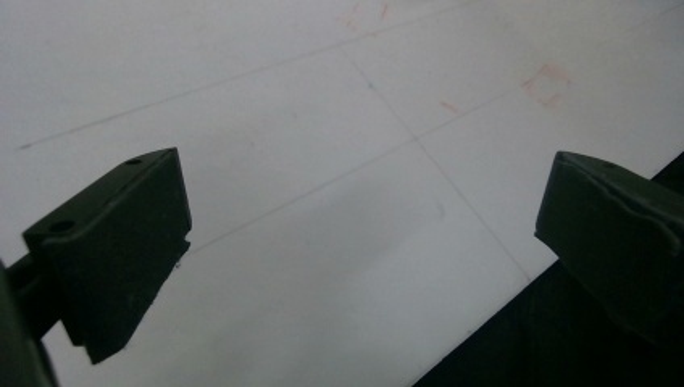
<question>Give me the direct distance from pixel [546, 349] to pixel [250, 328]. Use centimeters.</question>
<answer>Around 14.8 cm.</answer>
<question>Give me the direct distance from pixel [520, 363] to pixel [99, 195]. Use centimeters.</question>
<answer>Around 19.0 cm.</answer>
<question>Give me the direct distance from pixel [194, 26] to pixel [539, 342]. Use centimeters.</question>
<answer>Around 28.1 cm.</answer>
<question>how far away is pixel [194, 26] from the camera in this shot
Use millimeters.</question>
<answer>Roughly 233 mm.</answer>
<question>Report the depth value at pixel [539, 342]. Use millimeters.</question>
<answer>Close to 178 mm.</answer>
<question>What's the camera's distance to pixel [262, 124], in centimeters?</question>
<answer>Roughly 20.7 cm.</answer>
